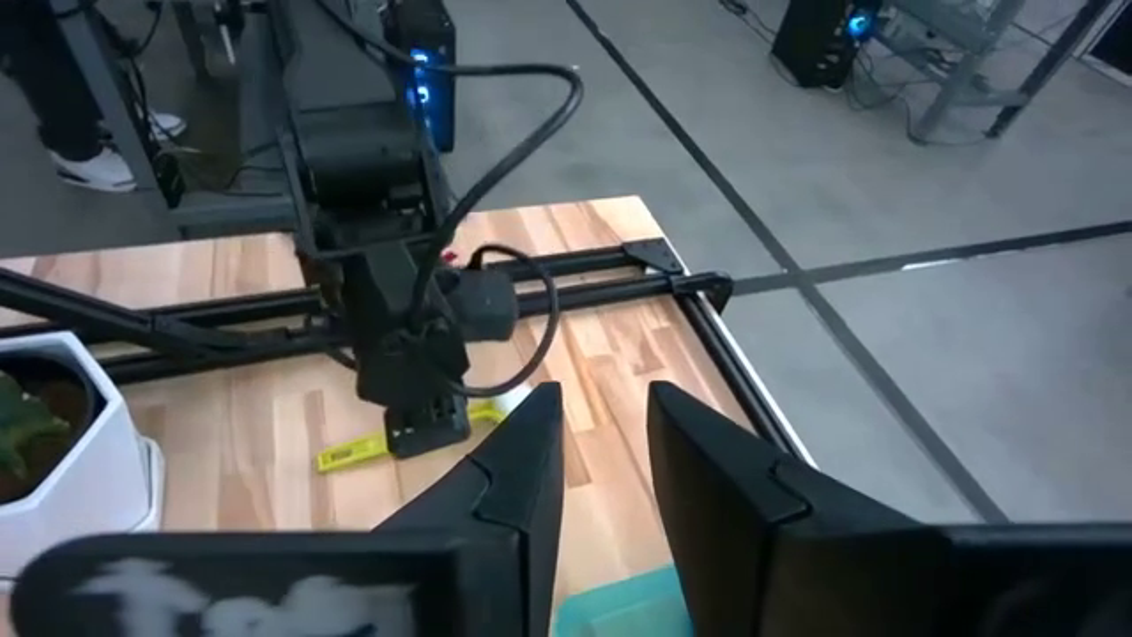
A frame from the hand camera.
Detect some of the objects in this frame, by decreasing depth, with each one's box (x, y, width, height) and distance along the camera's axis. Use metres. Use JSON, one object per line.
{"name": "black computer tower", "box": [771, 0, 110, 88], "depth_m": 3.205}
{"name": "white sneaker", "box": [51, 149, 85, 44], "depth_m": 1.725}
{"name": "white plant pot", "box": [0, 333, 164, 258], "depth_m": 0.376}

